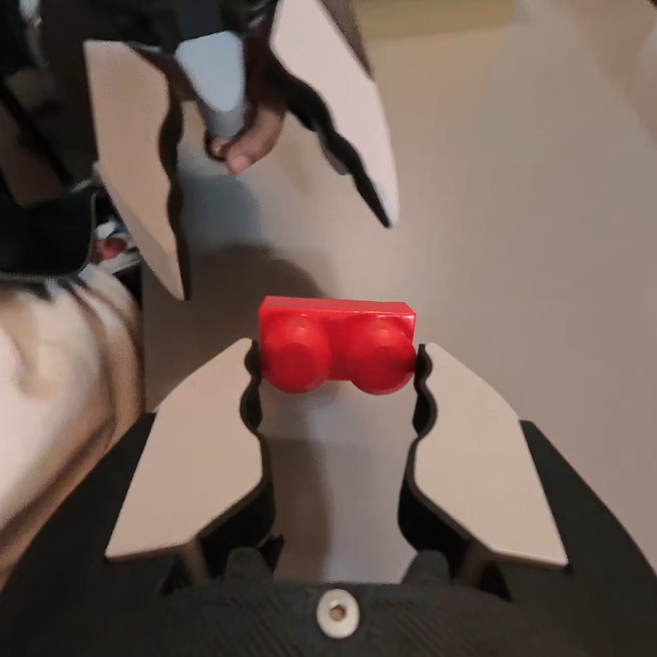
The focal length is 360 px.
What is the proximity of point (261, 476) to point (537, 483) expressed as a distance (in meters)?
0.06

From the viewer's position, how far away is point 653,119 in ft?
1.17

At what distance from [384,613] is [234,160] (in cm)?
21.6

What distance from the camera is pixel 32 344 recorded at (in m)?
0.21

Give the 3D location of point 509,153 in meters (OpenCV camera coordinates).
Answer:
(0.152, -0.144, 0.314)

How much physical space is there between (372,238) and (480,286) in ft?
0.27

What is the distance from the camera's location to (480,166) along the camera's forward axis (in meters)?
0.30

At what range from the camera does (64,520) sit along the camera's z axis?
64 mm

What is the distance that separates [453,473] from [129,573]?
62 millimetres

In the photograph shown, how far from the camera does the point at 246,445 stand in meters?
0.08

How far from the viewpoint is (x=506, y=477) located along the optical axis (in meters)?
0.07

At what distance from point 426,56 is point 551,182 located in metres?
0.18

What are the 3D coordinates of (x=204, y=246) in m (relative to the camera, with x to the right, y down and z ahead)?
(-0.080, -0.051, 0.242)

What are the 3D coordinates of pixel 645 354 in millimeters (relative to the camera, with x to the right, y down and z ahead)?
(209, 18, 231)

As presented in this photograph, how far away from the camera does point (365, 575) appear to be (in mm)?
160

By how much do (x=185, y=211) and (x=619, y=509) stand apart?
318mm

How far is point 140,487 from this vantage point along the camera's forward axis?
7.0 cm

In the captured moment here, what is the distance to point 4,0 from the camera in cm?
21.2
